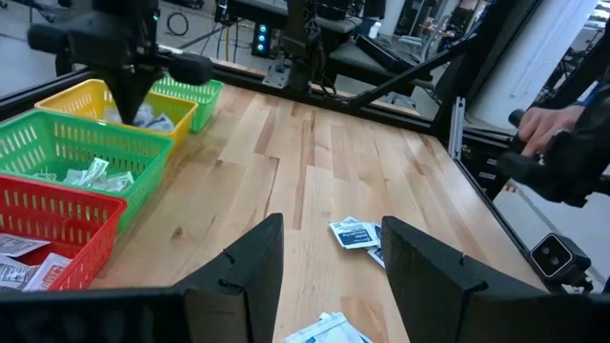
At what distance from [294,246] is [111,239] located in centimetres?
18.6

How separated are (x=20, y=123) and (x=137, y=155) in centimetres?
11.0

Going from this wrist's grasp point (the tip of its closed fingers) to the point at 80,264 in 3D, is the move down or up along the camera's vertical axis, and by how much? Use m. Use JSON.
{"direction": "down", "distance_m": 0.045}

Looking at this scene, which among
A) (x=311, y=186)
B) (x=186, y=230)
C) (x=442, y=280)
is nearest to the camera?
(x=442, y=280)

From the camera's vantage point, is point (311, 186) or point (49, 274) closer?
point (49, 274)

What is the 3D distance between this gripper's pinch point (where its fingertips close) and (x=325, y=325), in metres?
0.206

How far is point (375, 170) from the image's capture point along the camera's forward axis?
0.561m

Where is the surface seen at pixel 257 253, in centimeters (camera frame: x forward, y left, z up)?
(7.5, 1.2, -1.8)

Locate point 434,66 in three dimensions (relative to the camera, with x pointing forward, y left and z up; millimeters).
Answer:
(739, -305, 269)

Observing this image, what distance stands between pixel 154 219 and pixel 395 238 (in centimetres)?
32.1

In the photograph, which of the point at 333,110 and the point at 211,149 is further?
the point at 333,110

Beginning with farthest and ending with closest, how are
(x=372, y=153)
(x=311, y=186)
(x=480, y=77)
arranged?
(x=480, y=77) > (x=372, y=153) > (x=311, y=186)

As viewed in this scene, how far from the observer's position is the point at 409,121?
0.790 m

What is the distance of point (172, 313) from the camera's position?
3.6 centimetres

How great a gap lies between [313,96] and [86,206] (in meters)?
0.574

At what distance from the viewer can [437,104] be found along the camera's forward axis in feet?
2.690

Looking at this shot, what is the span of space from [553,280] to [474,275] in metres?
0.454

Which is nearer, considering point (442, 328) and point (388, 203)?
point (442, 328)

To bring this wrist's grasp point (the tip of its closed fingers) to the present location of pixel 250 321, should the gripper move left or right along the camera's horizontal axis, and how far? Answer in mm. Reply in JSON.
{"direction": "left", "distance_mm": 22}

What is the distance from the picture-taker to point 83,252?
0.228m

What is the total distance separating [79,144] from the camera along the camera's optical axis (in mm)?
363

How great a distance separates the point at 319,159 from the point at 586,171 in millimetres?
354

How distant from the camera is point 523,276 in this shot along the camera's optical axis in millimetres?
409

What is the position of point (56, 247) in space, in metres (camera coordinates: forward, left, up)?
(0.278, 0.228, -0.063)

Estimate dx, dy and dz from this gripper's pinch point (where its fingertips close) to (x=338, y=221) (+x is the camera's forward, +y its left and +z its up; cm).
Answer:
(30.9, -3.3, -4.0)

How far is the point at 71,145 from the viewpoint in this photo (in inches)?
14.26

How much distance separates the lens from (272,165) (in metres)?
0.497
